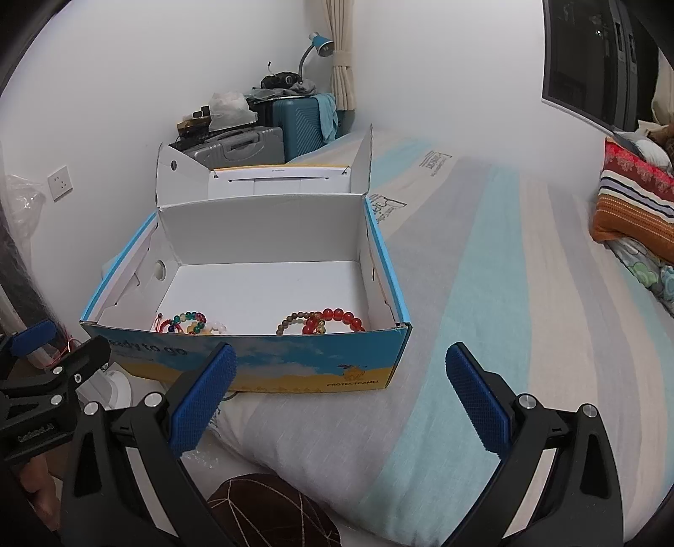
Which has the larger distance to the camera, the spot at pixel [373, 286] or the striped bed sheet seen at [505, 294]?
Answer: The striped bed sheet seen at [505, 294], I'd say.
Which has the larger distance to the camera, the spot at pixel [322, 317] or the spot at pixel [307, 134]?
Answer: The spot at pixel [307, 134], I'd say.
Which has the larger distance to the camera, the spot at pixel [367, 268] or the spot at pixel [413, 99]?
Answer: The spot at pixel [413, 99], I'd say.
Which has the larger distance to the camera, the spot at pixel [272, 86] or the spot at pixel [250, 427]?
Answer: The spot at pixel [272, 86], I'd say.
